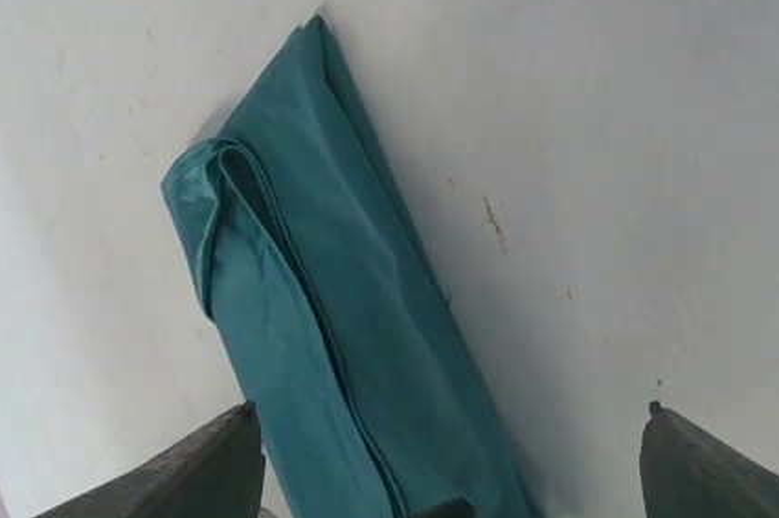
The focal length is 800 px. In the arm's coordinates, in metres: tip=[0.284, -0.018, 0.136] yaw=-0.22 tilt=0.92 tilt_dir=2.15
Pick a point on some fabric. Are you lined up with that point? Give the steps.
Fabric: pixel (318, 292)
Going straight down, the gripper lands at: (738, 293)
Error right in the picture ≈ -0.198 m
Error up in the picture ≈ -0.034 m
Picture right, in the arm's axes = (cos(yaw), sin(yaw)) = (cos(-0.22), sin(-0.22)) = (0.976, -0.218)
Picture up, in the arm's axes = (-sin(yaw), cos(yaw)) = (0.218, 0.976)
Move = error right × picture right + error up × picture up = -0.198 × (0.976, -0.218) + (-0.034) × (0.218, 0.976) = (-0.201, 0.010) m
New position = tip + move = (0.284, -0.018) + (-0.201, 0.010) = (0.083, -0.008) m
Distance to move = √((-0.201)² + 0.010²) = 0.201 m
Lined up (within 0.02 m)? 0.201 ≥ 0.02, so no
